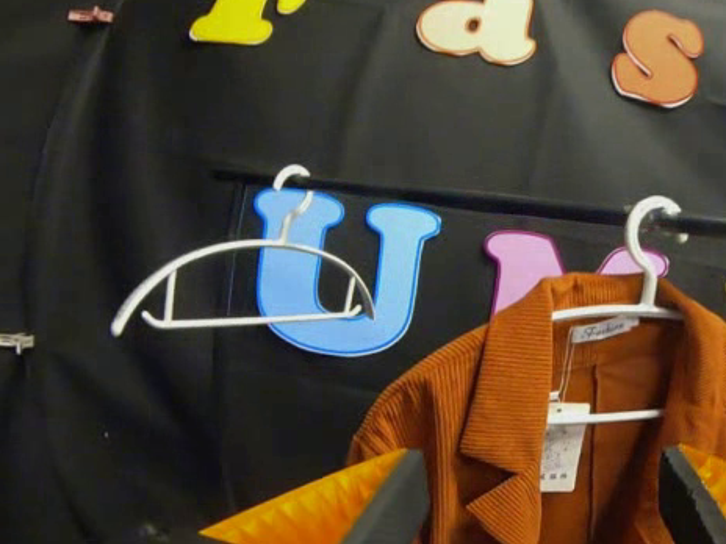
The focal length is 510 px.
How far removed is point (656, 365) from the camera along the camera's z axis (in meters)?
0.339

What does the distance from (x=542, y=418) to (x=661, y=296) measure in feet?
0.464

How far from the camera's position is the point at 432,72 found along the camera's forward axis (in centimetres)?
85.9

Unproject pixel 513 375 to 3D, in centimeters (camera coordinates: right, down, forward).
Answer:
(9.2, 7.7, 30.3)

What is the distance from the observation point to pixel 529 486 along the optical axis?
11.49 inches

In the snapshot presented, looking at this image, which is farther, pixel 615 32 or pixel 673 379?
pixel 615 32

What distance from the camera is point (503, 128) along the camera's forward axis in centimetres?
84.9

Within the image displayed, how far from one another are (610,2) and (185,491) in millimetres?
1493

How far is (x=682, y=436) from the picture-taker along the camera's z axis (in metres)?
0.313

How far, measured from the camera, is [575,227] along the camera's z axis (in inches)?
32.59

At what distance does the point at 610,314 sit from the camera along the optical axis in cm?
32.2

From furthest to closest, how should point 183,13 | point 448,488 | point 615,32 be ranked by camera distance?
point 183,13 > point 615,32 > point 448,488

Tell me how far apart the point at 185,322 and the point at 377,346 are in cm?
45.3

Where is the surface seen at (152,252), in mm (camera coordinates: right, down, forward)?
(-427, -31, 937)

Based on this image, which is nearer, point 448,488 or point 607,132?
point 448,488

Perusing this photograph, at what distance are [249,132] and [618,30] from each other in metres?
0.773

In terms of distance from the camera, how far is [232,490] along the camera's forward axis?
26.78 inches
